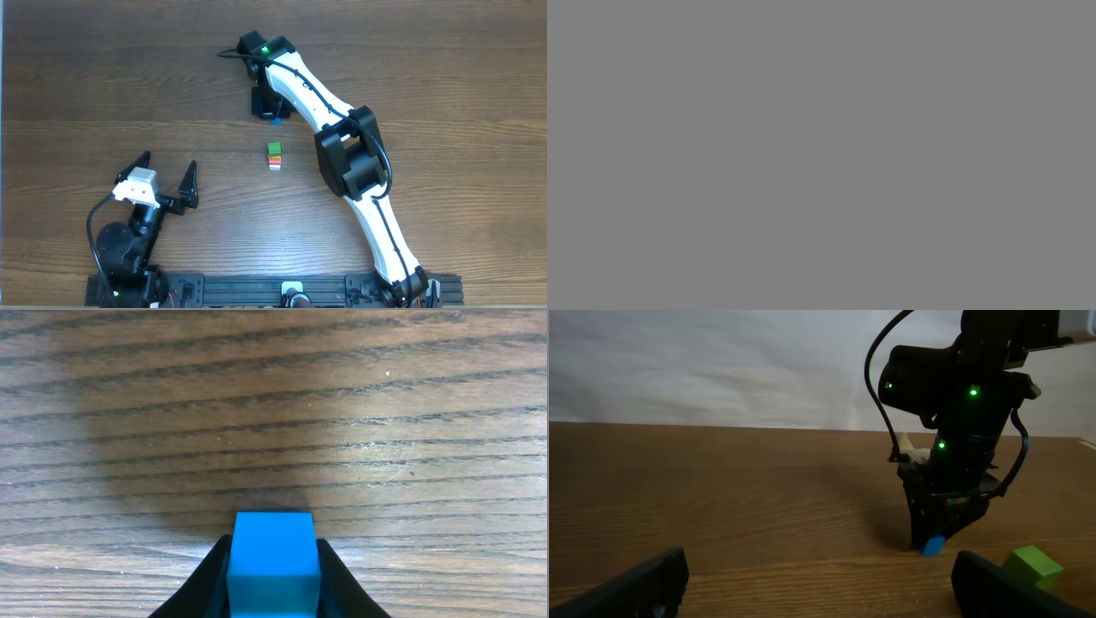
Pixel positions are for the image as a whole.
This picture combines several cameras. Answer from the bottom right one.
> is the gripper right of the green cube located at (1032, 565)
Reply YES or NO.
NO.
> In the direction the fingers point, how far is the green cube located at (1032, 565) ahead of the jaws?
0.117 metres.
